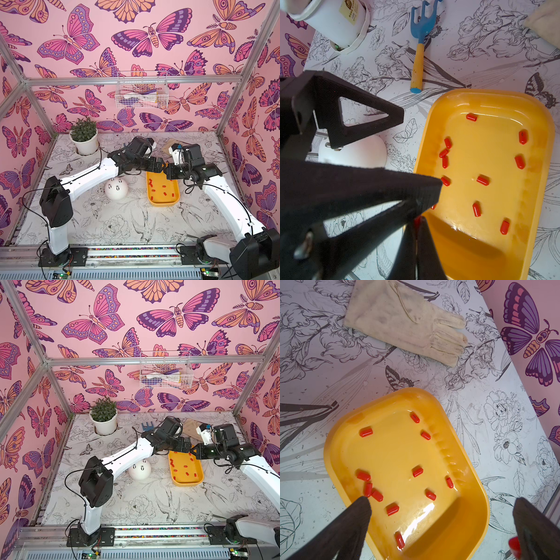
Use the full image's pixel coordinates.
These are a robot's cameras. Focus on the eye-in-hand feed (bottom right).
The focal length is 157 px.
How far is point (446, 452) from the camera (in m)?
0.29
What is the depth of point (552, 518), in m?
0.42
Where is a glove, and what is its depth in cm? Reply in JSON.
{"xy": [406, 321], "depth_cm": 32.2}
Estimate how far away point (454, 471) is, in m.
0.30
